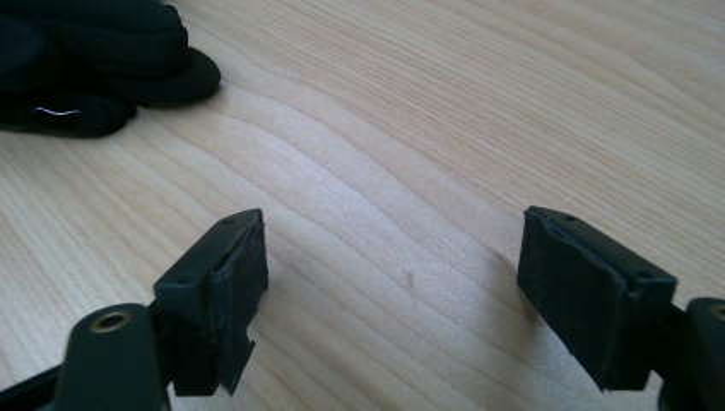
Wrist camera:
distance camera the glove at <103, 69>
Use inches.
Close to 4.9 in.
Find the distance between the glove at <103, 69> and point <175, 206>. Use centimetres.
They're about 5.5 cm apart.
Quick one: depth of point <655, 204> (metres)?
0.117 m or so.
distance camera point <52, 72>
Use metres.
About 0.117 m.
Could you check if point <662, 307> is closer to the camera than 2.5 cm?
no
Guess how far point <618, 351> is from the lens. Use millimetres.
Depth: 60 mm.
